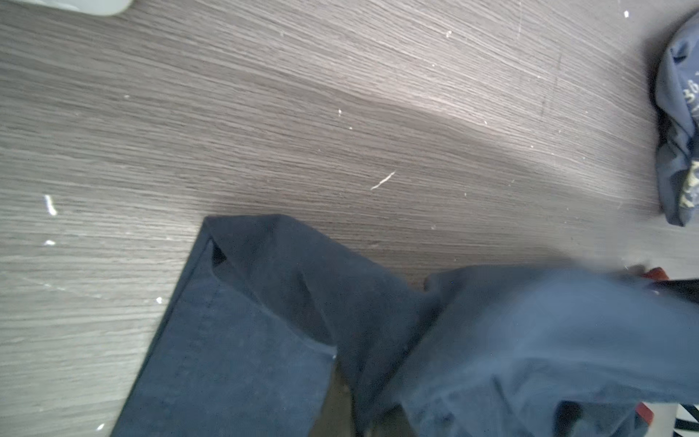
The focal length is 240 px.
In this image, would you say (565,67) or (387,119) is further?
(565,67)

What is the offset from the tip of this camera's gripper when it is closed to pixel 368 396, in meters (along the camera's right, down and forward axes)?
(0.004, -0.006, -0.030)

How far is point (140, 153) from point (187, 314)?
9.2cm

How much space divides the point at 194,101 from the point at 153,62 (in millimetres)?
25

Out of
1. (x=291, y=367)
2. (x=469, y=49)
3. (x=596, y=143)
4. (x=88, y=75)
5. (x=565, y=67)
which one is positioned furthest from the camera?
(x=596, y=143)

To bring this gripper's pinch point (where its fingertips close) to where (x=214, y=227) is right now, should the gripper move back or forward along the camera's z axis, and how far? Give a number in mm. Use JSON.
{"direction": "forward", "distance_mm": 54}

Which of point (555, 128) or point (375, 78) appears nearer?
point (375, 78)

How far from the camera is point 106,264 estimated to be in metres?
0.133

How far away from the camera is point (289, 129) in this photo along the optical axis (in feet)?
0.526

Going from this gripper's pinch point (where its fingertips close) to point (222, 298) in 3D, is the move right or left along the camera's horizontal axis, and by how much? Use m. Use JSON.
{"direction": "left", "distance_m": 0.085}

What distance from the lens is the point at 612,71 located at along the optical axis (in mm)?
281

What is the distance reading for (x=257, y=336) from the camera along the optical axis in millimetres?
166

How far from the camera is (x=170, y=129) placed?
0.451ft

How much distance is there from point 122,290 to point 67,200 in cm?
5.1

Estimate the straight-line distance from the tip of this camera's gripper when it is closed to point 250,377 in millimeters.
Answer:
116

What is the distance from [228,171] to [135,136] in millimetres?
47

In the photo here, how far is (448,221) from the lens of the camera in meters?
0.215

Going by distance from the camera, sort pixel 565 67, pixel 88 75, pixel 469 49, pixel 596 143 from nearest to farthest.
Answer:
pixel 88 75
pixel 469 49
pixel 565 67
pixel 596 143

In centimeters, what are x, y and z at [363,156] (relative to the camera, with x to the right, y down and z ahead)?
(0.6, -3.7, 18.0)

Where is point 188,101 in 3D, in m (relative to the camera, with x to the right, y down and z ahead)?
(-0.096, -0.058, 0.139)

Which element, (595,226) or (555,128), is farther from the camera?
(595,226)

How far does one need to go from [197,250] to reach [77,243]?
5.4 centimetres

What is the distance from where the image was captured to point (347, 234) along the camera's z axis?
0.597 feet

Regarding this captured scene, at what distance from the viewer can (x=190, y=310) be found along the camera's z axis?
15.0cm

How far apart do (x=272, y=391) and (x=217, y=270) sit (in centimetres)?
9.1

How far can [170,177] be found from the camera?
0.458ft

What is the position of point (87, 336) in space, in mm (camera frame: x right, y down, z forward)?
(-146, 64, 133)
